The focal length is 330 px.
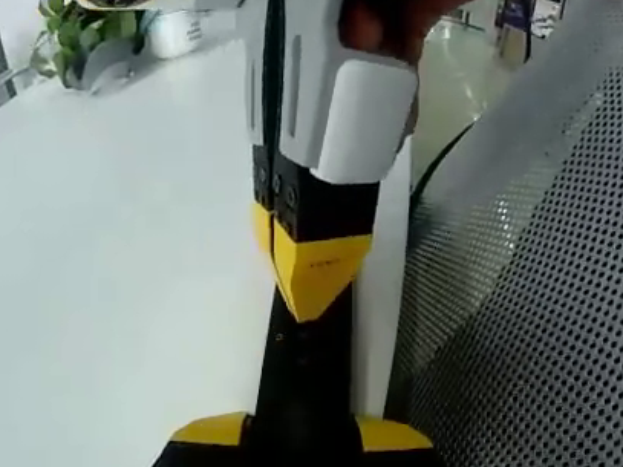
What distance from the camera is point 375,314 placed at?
0.15m

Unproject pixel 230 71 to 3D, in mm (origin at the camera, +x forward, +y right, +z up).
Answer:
(346, -96, 196)

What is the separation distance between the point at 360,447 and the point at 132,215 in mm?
190

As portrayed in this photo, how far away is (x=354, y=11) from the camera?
0.195ft

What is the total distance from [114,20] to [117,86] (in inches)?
7.24

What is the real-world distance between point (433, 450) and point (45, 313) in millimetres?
208

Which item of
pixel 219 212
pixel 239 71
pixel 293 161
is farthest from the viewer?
pixel 239 71

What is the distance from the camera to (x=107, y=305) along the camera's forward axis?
14.9 cm

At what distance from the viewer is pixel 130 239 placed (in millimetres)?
179

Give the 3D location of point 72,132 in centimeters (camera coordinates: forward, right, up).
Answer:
(27.7, -26.5, 11.7)

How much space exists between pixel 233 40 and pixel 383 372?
505 millimetres

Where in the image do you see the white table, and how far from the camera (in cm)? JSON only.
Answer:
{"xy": [57, 290], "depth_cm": 15.2}

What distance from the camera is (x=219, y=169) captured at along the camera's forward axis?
221 mm

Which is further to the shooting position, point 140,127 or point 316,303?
point 140,127

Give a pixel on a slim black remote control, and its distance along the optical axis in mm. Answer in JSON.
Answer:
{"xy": [309, 382], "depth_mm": 106}

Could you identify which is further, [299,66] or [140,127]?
[140,127]

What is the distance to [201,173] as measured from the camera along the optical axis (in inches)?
8.59

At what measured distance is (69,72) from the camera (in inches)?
15.35

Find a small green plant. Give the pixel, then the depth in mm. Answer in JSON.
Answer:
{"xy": [80, 32], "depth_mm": 372}

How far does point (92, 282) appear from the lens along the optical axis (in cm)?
15.7
